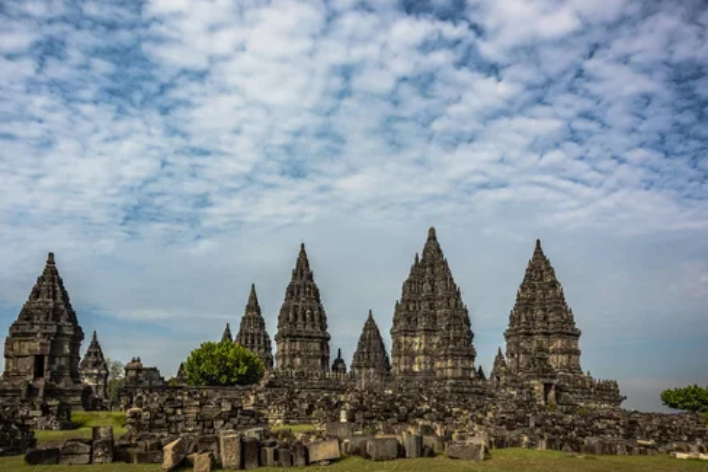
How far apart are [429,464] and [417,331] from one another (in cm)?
5370

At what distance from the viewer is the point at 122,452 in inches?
491

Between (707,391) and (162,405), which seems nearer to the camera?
(162,405)

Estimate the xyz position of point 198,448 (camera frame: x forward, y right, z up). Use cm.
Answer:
(1235, -316, -432)

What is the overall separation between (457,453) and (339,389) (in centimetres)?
3138

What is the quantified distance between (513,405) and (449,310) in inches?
1209

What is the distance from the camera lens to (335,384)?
153 ft

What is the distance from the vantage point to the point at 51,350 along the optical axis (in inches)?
1270

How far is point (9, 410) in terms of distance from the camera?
22.9m

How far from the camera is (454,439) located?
685 inches

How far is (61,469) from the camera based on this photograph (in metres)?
11.3

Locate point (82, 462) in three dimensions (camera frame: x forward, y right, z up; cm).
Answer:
(1198, -540, -451)

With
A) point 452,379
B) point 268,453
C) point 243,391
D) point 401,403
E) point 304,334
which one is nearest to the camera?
point 268,453

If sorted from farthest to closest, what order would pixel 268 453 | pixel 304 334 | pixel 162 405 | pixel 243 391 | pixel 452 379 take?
pixel 304 334, pixel 452 379, pixel 243 391, pixel 162 405, pixel 268 453

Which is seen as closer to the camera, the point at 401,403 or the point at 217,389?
the point at 401,403

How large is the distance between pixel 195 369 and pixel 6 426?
37.5 m

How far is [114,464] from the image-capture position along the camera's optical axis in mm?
12080

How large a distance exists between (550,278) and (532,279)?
1812mm

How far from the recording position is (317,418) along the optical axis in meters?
24.7

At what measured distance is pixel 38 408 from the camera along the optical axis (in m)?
24.0

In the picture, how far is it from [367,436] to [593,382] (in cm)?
4329

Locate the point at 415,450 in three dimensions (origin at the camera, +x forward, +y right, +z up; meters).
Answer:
(13.78, 1.36, -4.81)
